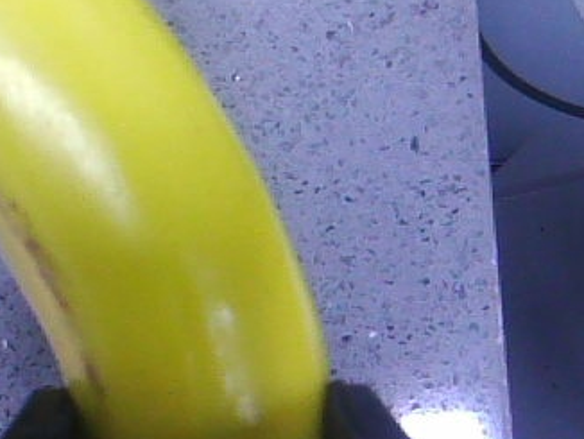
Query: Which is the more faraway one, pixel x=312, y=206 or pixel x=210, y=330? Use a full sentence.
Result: Measured from the camera, the farther of pixel x=312, y=206 and pixel x=210, y=330 is pixel x=312, y=206.
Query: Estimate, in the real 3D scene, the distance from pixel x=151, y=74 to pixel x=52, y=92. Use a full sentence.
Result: In the real scene, pixel x=151, y=74 and pixel x=52, y=92 are separated by 1.1 centimetres, point to point.
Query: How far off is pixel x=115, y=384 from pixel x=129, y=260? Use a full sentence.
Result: The real-world distance between pixel x=129, y=260 and pixel x=115, y=384 is approximately 1.4 centimetres.
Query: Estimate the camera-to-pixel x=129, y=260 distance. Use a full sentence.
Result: The estimated depth of pixel x=129, y=260 from the camera is 9.3 centimetres.
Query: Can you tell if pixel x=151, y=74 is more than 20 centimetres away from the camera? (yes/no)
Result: No
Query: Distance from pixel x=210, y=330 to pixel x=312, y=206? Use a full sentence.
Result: Pixel x=312, y=206 and pixel x=210, y=330 sit about 17.6 centimetres from each other.
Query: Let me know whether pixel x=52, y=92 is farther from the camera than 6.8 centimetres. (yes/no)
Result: Yes
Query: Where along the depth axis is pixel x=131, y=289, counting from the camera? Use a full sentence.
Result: Along the camera's viewing axis, pixel x=131, y=289 is 9.4 centimetres out.
